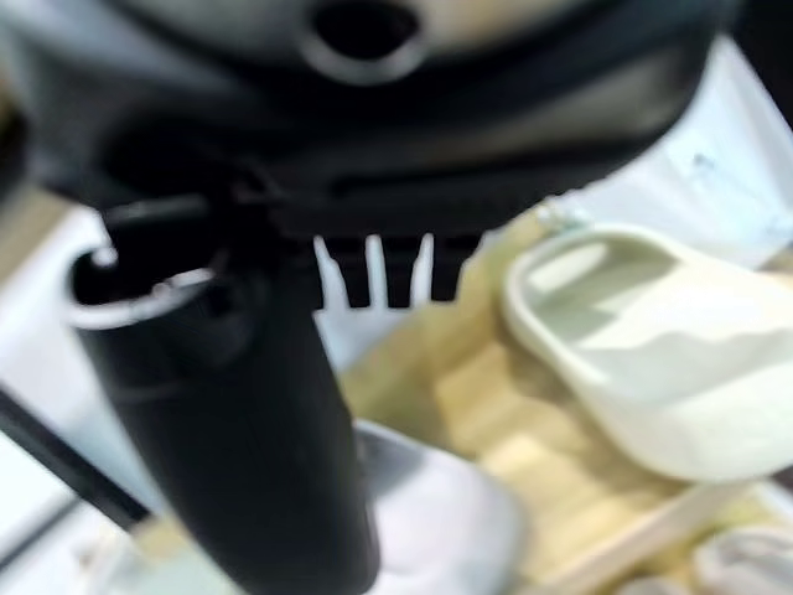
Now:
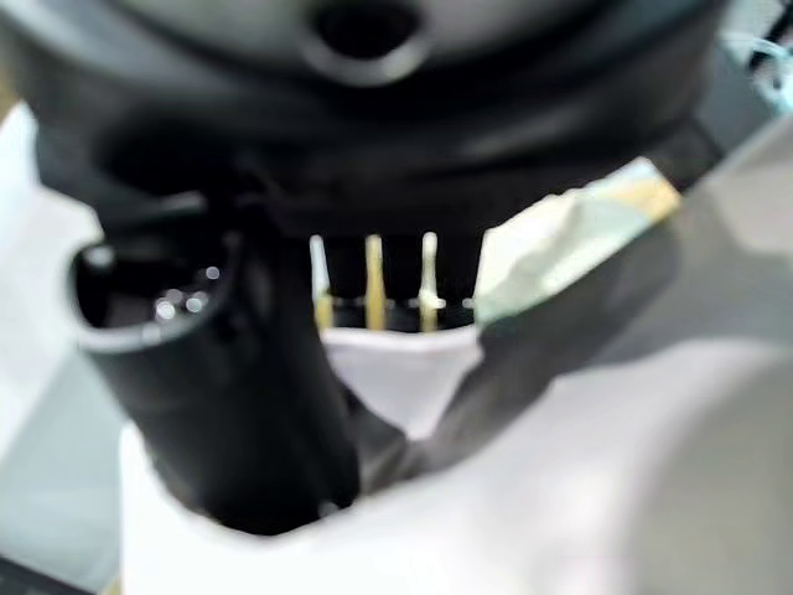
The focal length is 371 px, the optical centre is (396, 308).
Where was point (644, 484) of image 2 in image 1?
out of view
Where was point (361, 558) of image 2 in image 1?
out of view
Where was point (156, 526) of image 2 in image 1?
out of view
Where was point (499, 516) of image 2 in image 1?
out of view
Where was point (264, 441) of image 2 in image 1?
on the gripper
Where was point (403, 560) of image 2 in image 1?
out of view
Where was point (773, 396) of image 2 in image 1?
out of view
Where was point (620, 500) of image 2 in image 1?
out of view
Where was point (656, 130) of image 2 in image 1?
on the gripper
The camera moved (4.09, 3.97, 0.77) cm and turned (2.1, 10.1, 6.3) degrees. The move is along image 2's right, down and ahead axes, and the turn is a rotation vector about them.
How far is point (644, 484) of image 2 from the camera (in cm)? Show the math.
In image 1: out of view, so can't triangulate
Depth by eye ≈ 6.2 cm
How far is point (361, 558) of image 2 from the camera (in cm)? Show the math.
In image 1: out of view, so can't triangulate
Depth by eye ≈ 6.0 cm
